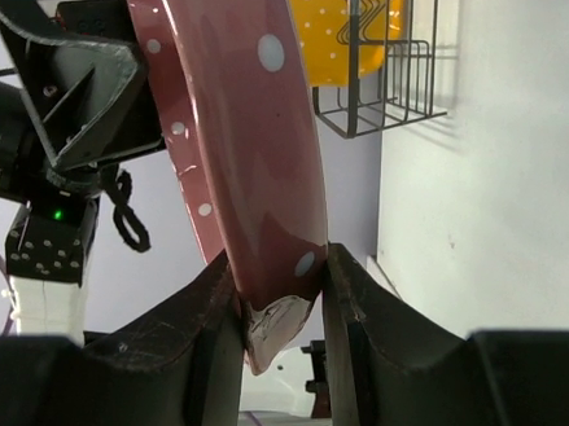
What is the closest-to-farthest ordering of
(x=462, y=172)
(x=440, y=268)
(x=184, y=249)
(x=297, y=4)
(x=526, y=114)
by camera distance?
1. (x=526, y=114)
2. (x=462, y=172)
3. (x=440, y=268)
4. (x=297, y=4)
5. (x=184, y=249)

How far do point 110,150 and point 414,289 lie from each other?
507 mm

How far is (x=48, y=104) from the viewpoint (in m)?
0.251

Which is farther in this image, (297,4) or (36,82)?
(297,4)

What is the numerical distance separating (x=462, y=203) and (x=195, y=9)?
18.42 inches

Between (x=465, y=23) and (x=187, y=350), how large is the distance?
499 mm

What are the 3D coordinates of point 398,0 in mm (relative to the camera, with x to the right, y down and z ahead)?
(148, -276, 642)

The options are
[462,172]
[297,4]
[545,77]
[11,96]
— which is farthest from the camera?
[297,4]

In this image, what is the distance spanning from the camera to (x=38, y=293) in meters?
0.401

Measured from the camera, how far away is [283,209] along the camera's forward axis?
109 millimetres

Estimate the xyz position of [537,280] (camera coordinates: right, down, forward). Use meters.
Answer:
(0.190, 0.050, 0.387)

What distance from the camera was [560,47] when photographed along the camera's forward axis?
34.0cm

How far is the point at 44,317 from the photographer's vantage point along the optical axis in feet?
1.390

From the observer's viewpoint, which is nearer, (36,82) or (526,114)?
(36,82)

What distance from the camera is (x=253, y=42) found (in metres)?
0.096

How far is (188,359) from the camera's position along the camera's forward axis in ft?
0.217

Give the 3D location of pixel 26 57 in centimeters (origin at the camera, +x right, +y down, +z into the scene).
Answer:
(-13.0, -7.8, 25.0)

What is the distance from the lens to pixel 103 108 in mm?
228

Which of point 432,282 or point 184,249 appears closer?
point 432,282

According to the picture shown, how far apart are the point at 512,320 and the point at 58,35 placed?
39.2cm

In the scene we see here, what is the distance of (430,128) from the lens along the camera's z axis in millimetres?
590

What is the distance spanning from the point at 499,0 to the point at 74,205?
1.243ft

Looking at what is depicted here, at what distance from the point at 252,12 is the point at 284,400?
533 mm
